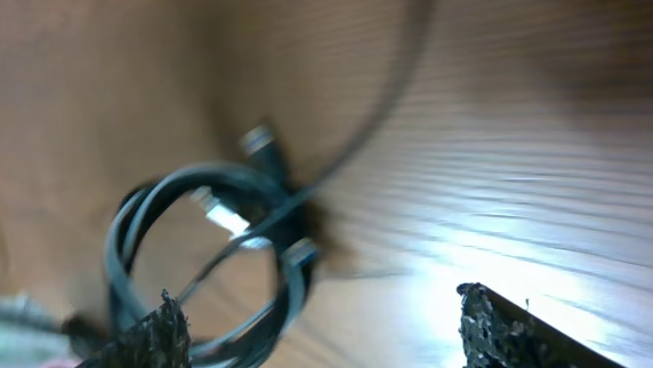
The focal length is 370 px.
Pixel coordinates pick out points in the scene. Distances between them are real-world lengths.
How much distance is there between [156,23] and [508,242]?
0.894 feet

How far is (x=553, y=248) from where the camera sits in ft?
0.493

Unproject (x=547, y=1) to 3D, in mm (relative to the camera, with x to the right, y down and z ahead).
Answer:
(79, -65, 135)

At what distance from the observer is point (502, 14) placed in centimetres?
14.3

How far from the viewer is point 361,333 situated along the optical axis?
21.9 centimetres

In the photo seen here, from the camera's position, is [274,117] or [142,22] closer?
[274,117]

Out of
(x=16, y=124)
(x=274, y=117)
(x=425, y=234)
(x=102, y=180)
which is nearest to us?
(x=425, y=234)

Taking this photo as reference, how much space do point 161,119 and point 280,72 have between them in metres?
0.134

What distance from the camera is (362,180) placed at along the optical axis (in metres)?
0.196

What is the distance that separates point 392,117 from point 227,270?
0.182m

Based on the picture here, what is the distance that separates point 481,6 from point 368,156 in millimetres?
81

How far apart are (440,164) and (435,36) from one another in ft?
0.180

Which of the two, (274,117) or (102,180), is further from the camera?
(102,180)

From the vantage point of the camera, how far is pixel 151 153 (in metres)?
0.314

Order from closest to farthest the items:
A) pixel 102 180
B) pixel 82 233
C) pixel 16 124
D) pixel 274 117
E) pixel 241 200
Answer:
1. pixel 274 117
2. pixel 241 200
3. pixel 102 180
4. pixel 82 233
5. pixel 16 124

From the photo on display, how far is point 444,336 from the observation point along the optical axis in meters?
0.187

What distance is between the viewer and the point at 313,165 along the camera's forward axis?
0.213 metres

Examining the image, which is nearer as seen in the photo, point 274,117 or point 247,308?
point 274,117

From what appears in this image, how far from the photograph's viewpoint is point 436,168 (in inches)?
6.74

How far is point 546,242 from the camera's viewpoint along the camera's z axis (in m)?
0.152

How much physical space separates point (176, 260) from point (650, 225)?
1.055ft

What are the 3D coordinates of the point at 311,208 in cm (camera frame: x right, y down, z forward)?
(-0.9, 1.5, 22.1)

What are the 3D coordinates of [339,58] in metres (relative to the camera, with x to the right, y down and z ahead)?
(0.006, -0.063, 0.188)
